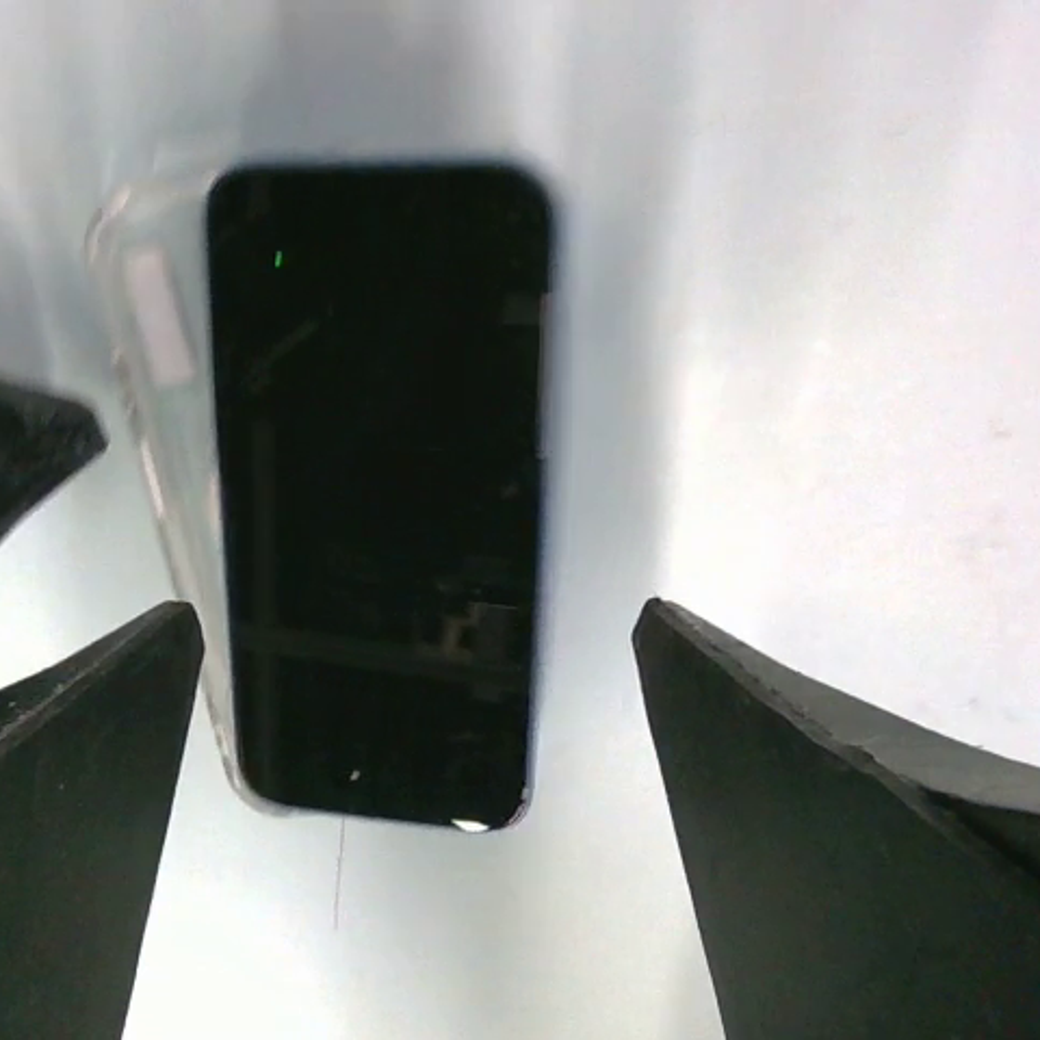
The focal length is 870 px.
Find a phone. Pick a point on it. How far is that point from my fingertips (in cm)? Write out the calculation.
Where the fingertips would meet: at (412, 623), depth ≈ 14.9 cm
Phone: at (373, 479), depth ≈ 19.8 cm
Ahead = object depth − fingertip depth = 19.8 − 14.9 = 4.9 cm
Right of the fingertips ≈ -0.9 cm
Down from the fingertips ≈ -2.7 cm
Straight-line distance = √(ahead² + right² + down²) = √(4.9² + (-0.9)² + (-2.7)²) = 5.7 cm
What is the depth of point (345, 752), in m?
0.22
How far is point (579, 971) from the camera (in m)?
0.24
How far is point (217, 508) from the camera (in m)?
0.21
